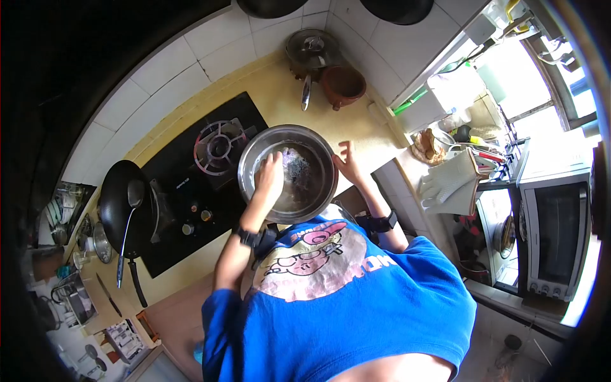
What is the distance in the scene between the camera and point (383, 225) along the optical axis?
0.43m

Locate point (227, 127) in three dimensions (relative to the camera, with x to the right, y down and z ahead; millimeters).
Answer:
(-287, -228, 623)

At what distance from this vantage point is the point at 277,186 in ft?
1.45

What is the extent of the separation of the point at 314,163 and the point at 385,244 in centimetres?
31.7

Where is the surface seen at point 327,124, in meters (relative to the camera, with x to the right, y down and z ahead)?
(0.068, -0.241, 0.674)

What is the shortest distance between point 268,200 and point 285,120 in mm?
359

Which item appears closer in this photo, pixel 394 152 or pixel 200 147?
pixel 200 147

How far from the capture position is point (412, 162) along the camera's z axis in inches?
30.87

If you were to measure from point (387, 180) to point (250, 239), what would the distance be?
2.615ft

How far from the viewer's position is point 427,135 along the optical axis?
2.453 feet

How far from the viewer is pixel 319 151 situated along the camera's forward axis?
0.60 meters

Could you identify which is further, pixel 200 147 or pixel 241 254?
pixel 200 147

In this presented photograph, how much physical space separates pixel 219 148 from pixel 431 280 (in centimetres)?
63.4

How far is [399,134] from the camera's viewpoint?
26.48 inches

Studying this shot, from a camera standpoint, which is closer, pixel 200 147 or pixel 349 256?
pixel 349 256

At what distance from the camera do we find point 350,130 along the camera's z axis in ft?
2.24

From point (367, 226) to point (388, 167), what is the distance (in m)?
0.52

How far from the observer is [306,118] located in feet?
2.19

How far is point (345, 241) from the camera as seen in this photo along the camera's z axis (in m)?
0.33

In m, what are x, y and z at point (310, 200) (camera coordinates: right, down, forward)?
(0.006, 0.026, 0.599)

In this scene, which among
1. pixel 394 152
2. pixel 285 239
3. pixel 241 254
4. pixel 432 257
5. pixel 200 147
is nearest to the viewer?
pixel 432 257

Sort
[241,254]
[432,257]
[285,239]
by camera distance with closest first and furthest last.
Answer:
[432,257] → [241,254] → [285,239]

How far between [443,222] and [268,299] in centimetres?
84.6
